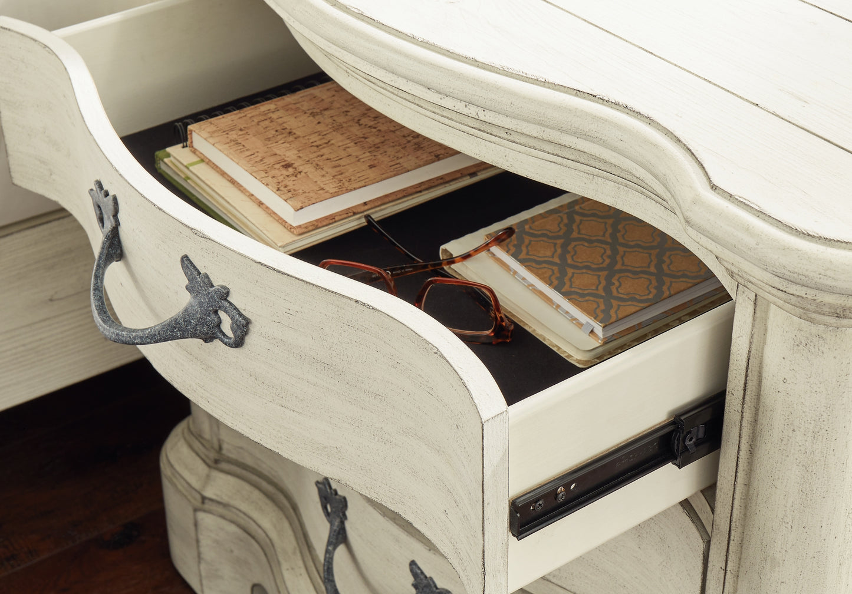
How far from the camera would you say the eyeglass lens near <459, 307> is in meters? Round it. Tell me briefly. 0.99 meters, roughly.
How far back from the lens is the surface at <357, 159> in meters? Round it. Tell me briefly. Somewhere near 1.10 meters.
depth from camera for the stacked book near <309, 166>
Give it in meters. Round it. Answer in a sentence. The depth is 1.09 meters.
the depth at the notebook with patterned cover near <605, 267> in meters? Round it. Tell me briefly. Looks like 0.98 meters.
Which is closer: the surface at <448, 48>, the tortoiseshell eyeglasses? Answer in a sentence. The closer one is the surface at <448, 48>.
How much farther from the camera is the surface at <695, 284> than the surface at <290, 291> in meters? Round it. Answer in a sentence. The surface at <695, 284> is 0.15 meters farther back.
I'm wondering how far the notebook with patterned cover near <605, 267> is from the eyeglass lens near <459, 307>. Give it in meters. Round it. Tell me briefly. roughly 0.10 meters
